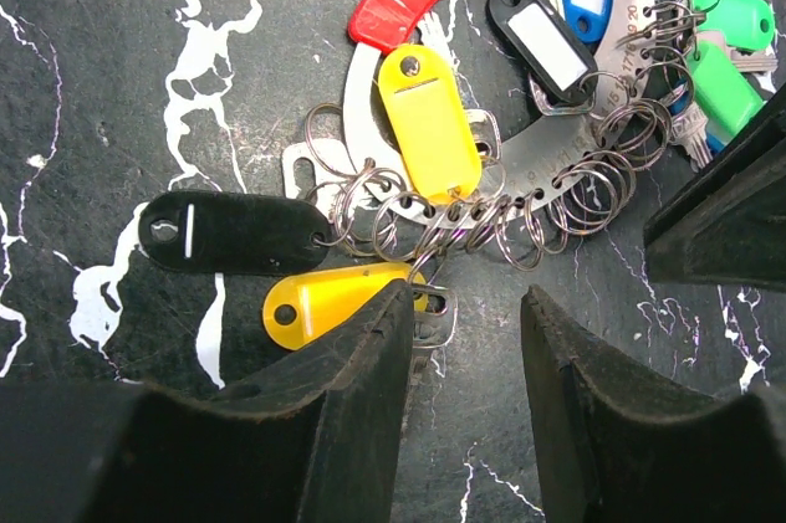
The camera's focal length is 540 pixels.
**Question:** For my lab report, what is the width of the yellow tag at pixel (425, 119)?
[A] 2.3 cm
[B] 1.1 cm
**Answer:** A

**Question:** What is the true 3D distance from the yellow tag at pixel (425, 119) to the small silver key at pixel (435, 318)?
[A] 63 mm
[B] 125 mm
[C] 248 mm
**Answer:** A

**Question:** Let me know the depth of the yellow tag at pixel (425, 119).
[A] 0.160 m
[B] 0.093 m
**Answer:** A

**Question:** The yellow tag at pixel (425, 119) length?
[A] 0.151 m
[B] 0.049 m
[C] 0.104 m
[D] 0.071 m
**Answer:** B

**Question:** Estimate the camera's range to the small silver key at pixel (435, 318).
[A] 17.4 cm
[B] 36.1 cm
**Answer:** A

